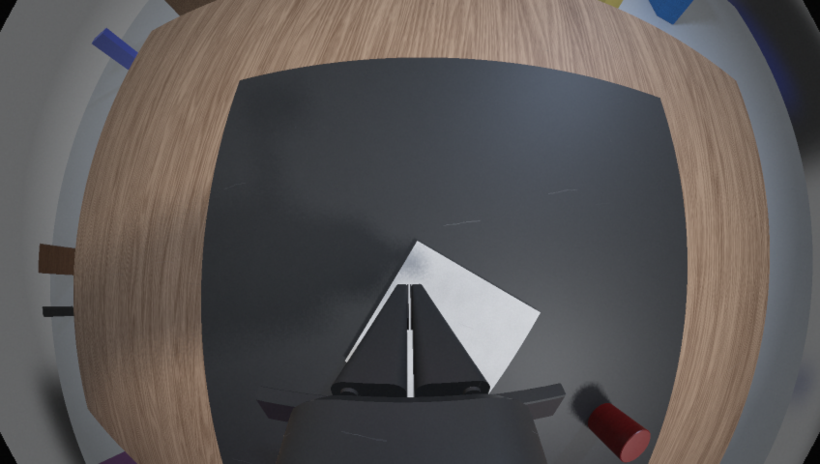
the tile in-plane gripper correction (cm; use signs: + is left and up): [-3.7, -3.3]
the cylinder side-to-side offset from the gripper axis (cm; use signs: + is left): -14.4
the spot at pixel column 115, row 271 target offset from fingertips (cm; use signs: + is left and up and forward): [37.2, -4.6, 6.2]
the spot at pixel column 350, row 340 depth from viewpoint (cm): 18.6
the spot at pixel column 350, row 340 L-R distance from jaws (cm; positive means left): 4.1
